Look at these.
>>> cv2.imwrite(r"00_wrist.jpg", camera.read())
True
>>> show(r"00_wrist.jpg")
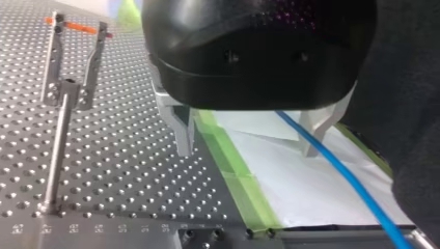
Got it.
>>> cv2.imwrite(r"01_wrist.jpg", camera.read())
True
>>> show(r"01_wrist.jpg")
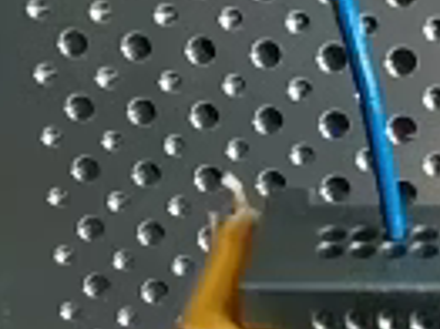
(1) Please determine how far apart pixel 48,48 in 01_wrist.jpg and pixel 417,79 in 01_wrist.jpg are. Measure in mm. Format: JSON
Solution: {"result_mm": 113}
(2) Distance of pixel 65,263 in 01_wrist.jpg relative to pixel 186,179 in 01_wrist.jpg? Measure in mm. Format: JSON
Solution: {"result_mm": 54}
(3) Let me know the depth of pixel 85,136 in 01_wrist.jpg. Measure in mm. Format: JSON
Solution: {"result_mm": 323}
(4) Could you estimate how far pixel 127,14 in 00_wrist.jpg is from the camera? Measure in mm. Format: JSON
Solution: {"result_mm": 818}
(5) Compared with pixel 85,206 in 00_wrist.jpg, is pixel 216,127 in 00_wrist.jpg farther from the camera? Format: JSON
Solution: {"result": true}
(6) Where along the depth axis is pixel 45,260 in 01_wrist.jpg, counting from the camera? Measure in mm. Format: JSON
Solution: {"result_mm": 345}
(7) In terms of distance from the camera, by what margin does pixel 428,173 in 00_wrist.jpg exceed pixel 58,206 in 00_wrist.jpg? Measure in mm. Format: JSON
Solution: {"result_mm": 245}
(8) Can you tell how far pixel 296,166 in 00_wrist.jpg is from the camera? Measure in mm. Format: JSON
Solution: {"result_mm": 515}
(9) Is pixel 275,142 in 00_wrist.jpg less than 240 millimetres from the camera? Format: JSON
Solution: {"result": false}
